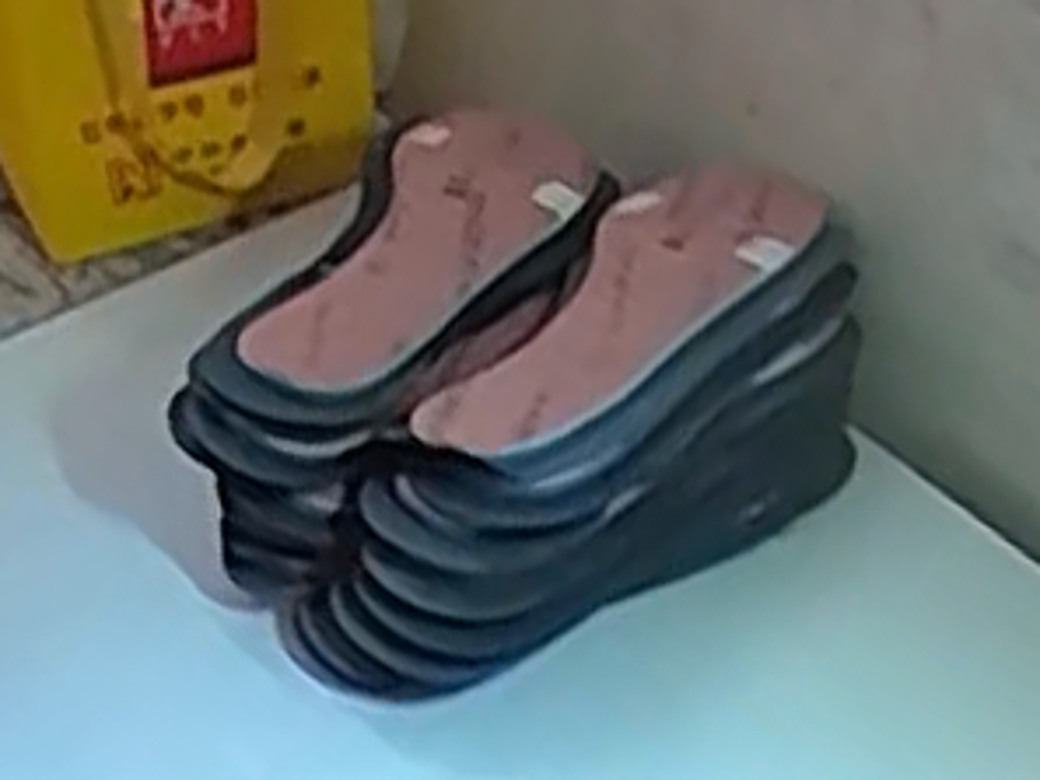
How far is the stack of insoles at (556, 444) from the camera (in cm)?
82.9
